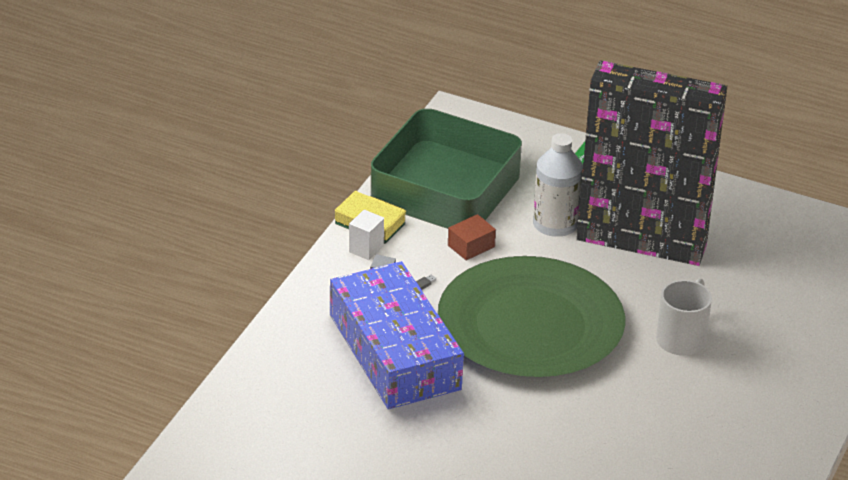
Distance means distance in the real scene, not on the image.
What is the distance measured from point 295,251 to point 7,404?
683mm

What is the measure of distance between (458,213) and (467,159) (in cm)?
18.4

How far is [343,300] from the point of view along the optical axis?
341.7 cm

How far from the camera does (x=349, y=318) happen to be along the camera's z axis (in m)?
3.409

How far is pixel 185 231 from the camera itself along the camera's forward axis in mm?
4834

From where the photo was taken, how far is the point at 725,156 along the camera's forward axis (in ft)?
16.691

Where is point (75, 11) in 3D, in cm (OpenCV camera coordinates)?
(-77.6, -50.9, 544.3)

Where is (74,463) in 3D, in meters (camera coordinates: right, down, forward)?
(-0.615, 0.394, 4.307)

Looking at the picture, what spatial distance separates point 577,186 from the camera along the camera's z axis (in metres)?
3.612

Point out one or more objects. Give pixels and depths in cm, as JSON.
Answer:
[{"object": "plate", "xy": [532, 316], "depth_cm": 350.1}, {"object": "sponge", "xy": [372, 206], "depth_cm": 365.3}]

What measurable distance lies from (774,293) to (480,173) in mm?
503

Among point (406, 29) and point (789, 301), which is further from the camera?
point (406, 29)

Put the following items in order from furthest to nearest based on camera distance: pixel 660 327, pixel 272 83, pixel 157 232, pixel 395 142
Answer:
pixel 272 83 → pixel 157 232 → pixel 395 142 → pixel 660 327

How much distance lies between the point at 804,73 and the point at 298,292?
2115 mm

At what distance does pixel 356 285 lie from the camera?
3.442 meters

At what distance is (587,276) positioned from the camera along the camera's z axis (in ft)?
11.655

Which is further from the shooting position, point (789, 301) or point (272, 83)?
point (272, 83)

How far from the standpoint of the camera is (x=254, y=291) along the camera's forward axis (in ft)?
15.402
